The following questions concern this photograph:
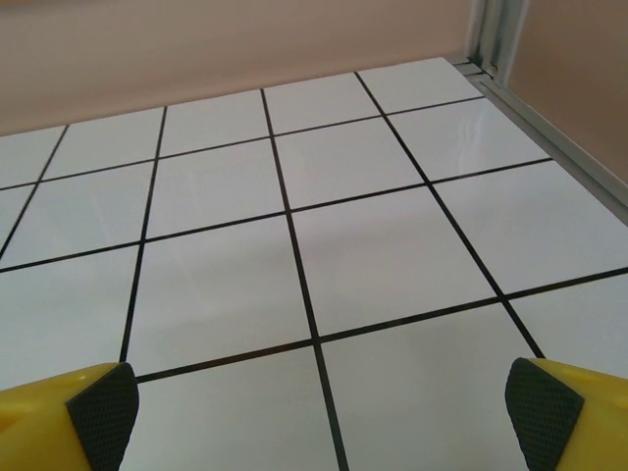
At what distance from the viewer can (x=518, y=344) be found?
7.26 inches

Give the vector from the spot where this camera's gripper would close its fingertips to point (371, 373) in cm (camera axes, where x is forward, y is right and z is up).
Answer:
(8.9, 2.5, -2.8)

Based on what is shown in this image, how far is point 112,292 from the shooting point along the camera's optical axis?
0.231 meters

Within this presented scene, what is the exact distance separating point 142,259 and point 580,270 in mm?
259

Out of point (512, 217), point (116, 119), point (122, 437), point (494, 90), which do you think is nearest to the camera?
point (122, 437)

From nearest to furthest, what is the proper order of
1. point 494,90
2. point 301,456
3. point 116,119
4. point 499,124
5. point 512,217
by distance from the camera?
point 301,456
point 512,217
point 499,124
point 494,90
point 116,119

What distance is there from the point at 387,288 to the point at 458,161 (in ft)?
0.426

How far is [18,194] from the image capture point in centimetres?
31.3

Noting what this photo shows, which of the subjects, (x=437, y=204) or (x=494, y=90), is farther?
(x=494, y=90)

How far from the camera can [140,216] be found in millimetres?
278

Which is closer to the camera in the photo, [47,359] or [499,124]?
[47,359]

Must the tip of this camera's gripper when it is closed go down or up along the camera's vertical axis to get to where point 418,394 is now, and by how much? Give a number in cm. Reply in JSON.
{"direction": "down", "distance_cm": 3.5}

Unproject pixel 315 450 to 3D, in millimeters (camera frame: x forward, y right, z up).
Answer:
(161, 1, -88)

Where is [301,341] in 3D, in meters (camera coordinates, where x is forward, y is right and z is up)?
(0.197, -0.006, -0.052)

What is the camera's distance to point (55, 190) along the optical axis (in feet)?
1.020

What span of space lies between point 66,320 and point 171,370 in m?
0.079

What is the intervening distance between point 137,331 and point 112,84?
0.312 meters

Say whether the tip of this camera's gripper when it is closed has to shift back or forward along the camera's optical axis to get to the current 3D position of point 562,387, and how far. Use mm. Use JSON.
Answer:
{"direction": "back", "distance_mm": 19}

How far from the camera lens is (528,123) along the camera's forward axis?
1.037ft

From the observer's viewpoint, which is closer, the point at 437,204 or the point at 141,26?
the point at 437,204

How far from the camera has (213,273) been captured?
234mm

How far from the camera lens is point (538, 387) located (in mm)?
81

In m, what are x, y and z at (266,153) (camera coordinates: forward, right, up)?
(0.317, -0.039, 0.070)

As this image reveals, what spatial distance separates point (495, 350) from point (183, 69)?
0.396 metres

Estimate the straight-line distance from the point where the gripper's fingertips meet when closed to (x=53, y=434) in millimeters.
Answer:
54

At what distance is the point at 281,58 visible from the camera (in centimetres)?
42.1

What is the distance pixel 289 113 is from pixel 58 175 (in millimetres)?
207
